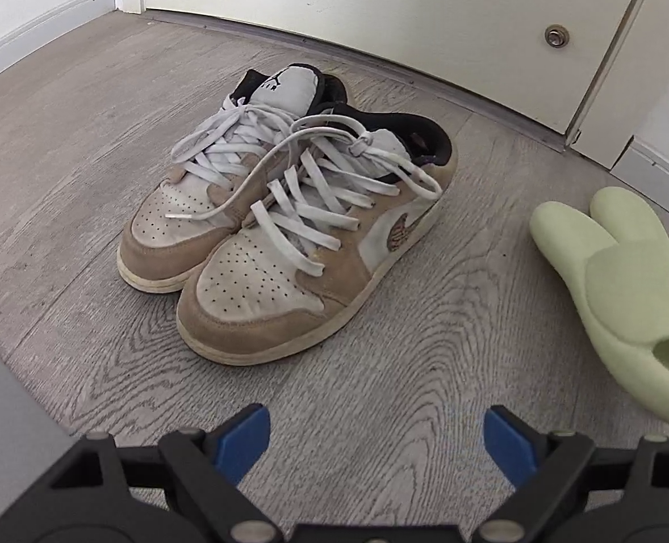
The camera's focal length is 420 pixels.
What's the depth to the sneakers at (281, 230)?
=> The depth is 268 millimeters.
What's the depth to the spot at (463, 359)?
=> The depth is 286 millimeters.
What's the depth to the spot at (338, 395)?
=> The depth is 262 millimeters.
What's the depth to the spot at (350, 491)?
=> The depth is 225 millimeters.
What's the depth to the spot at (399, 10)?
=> The depth is 475 millimeters.
